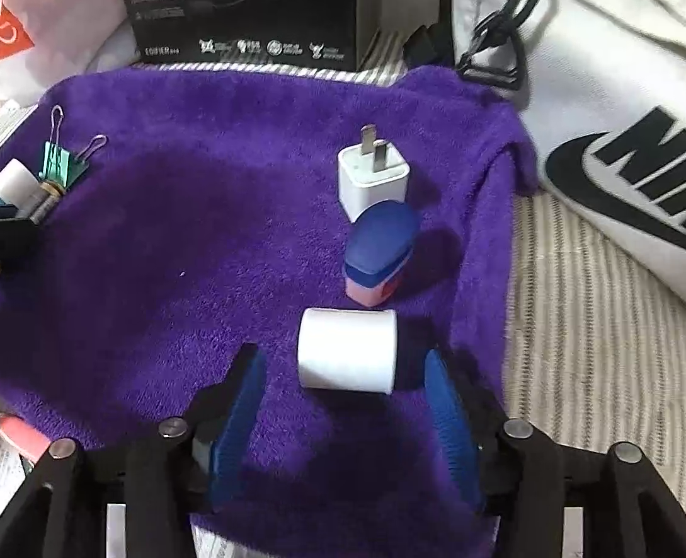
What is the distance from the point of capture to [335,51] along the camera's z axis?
9.81 inches

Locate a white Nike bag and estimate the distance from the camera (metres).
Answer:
(652, 141), 0.114 metres

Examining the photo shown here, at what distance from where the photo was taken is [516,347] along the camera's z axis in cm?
15.3

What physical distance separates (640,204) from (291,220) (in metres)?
0.17

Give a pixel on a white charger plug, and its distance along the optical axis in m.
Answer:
[372,177], 0.159 m

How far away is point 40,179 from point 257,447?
0.770 ft

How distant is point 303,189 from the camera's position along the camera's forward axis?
7.61 inches

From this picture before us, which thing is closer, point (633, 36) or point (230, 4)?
point (633, 36)

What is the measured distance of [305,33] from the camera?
240 mm

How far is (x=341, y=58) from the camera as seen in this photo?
0.830ft

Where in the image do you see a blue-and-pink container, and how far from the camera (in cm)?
(378, 247), 13.4 cm

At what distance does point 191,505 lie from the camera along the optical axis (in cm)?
6.5

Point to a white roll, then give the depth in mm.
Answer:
(347,349), 122 mm

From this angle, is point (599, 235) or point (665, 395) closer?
point (665, 395)

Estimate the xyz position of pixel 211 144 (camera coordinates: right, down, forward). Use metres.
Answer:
(-0.079, -0.080, 0.214)

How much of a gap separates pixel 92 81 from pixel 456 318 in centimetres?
29.5

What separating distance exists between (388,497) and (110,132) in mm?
279

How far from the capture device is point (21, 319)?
15.5cm

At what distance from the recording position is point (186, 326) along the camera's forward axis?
0.15m

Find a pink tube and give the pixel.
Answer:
(16, 434)

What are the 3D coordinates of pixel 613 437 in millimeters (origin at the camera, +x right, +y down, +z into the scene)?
(116, 71, 127)

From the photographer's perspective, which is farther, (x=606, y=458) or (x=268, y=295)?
(x=268, y=295)
